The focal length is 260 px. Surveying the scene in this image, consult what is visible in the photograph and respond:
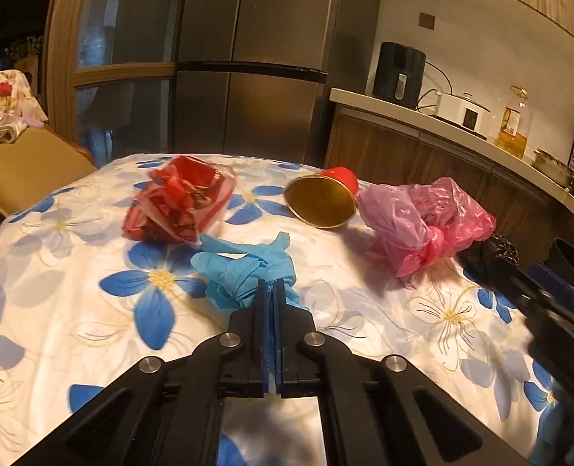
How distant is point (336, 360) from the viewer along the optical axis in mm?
70

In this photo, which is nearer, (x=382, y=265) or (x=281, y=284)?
(x=281, y=284)

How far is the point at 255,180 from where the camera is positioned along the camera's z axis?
0.367 meters

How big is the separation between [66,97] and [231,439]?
1119 mm

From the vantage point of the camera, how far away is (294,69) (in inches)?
29.13

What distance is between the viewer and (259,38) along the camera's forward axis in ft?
2.373

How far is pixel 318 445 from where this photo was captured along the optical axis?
10.6cm

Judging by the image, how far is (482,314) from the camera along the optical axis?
0.208 meters

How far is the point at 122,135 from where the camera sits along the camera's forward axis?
96.5cm

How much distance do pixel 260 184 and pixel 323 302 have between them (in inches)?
8.35

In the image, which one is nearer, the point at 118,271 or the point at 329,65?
the point at 118,271

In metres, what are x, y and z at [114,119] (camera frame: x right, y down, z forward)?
(-0.752, -0.500, 0.879)

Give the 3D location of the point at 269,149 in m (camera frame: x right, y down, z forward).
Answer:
(-0.063, -0.305, 0.922)

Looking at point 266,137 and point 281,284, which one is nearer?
point 281,284

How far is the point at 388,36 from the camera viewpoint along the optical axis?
1023 millimetres

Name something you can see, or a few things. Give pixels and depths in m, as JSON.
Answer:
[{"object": "table", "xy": [62, 287], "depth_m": 0.136}, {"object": "blue glove", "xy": [245, 268], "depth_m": 0.137}]

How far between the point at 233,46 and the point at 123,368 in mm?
1028

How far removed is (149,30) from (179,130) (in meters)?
0.542
